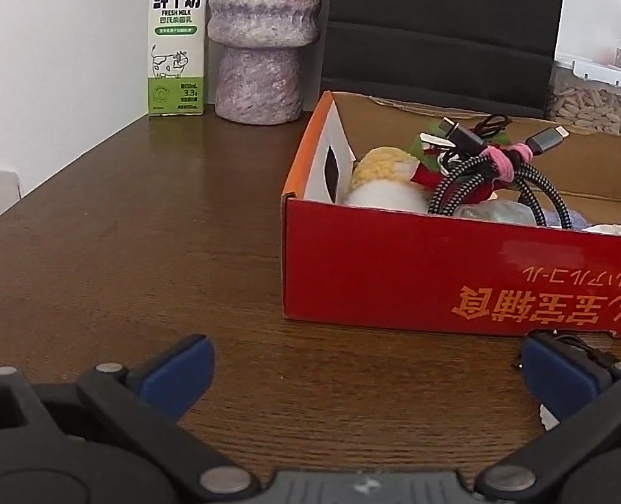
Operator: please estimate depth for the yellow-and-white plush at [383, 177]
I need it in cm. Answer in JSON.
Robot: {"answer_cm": 29.3}
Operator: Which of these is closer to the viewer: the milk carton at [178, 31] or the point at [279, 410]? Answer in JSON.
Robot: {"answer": "point at [279, 410]"}
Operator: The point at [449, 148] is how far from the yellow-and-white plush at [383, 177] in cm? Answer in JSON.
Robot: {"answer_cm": 4.5}
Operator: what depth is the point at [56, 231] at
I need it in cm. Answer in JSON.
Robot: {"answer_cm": 32.1}
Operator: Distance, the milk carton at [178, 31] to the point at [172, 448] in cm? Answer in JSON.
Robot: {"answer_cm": 55.7}
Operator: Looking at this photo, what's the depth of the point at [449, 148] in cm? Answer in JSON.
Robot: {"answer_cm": 27.1}
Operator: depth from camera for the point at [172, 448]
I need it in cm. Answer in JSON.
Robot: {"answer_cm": 7.0}
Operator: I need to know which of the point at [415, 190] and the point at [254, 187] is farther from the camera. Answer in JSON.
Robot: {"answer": "point at [254, 187]"}
